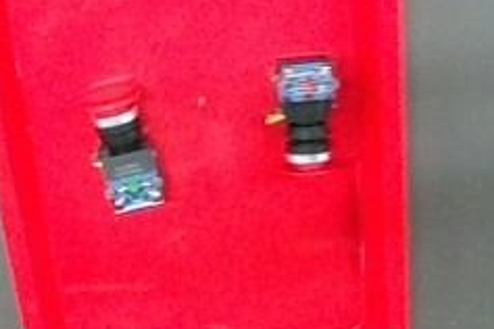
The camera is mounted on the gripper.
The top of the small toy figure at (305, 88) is 1.2 inches above the work surface.
